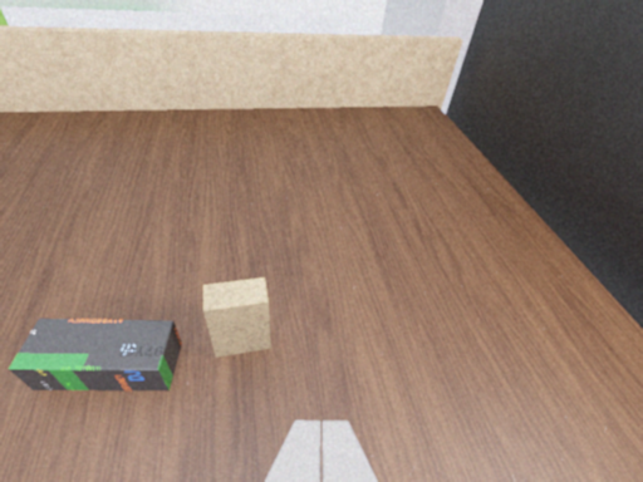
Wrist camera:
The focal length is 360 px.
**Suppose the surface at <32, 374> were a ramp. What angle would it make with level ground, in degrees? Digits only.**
89

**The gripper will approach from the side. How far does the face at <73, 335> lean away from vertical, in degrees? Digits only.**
90

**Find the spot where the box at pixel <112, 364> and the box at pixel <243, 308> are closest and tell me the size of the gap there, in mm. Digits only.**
30

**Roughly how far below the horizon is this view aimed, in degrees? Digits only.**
45

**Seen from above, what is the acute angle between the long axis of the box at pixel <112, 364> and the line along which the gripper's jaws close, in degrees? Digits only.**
2

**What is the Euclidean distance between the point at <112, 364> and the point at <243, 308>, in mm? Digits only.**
107

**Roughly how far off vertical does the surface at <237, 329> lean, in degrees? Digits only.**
0

